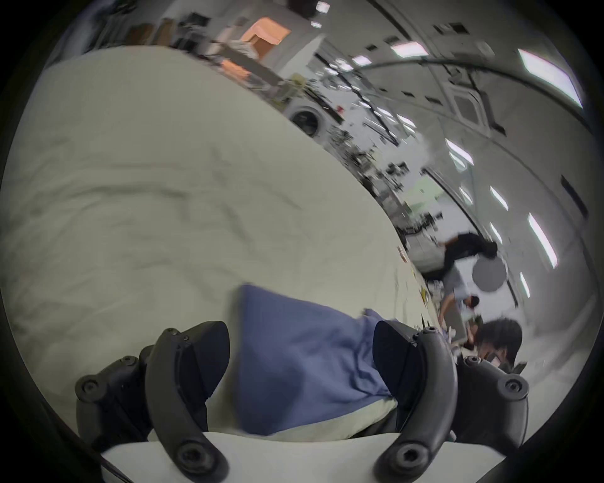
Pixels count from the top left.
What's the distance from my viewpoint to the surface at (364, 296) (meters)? ~0.353 meters
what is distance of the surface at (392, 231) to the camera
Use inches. ~43.6 inches
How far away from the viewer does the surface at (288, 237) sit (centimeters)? ~27.7 centimeters
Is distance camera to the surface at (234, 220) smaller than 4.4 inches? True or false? False
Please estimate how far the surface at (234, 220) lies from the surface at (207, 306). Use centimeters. ~11.3 centimeters
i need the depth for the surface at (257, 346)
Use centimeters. ~15.0 centimeters
